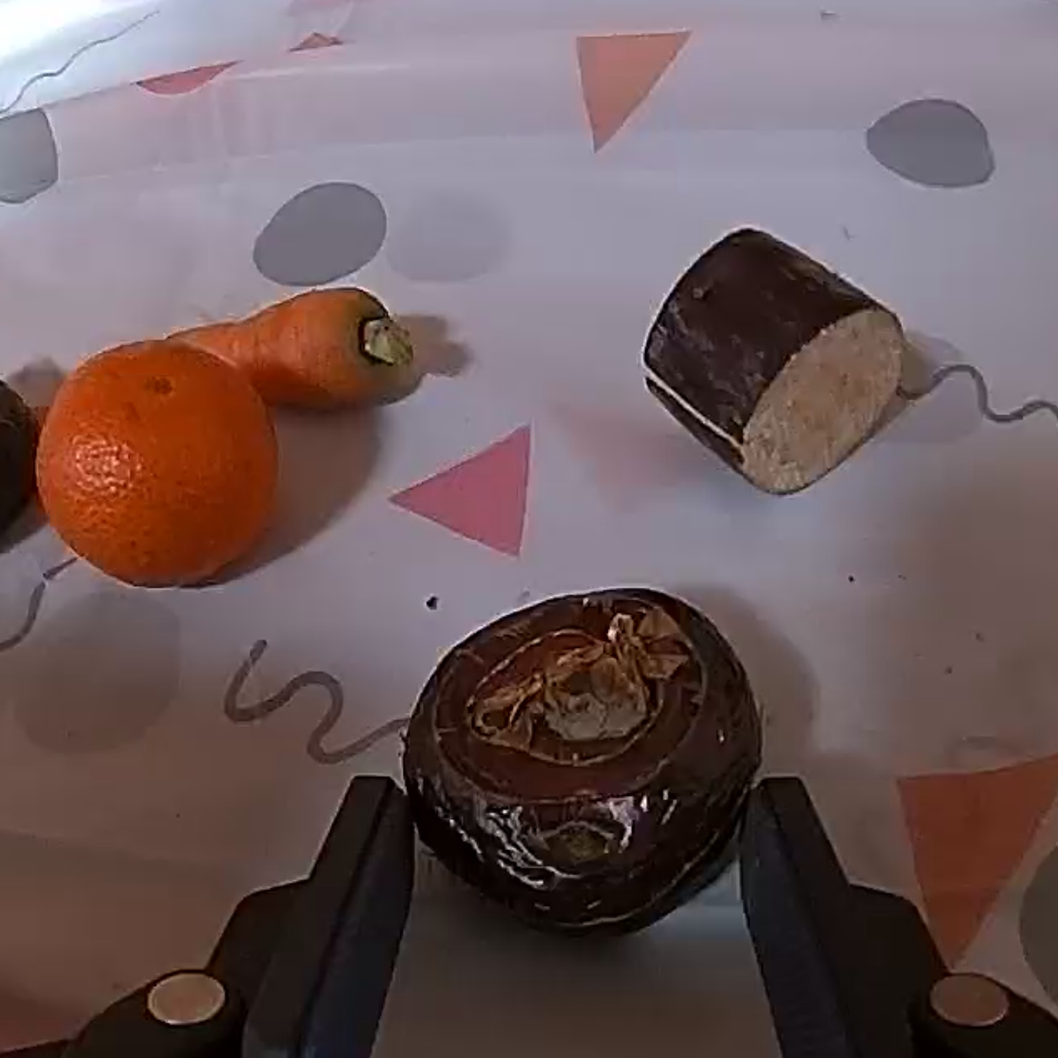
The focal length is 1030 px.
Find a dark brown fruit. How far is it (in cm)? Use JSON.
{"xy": [582, 747], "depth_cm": 11.5}
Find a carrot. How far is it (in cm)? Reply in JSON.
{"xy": [332, 349], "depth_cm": 17.1}
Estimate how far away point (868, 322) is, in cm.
14.6
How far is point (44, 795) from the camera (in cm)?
13.5
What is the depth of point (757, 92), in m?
0.212
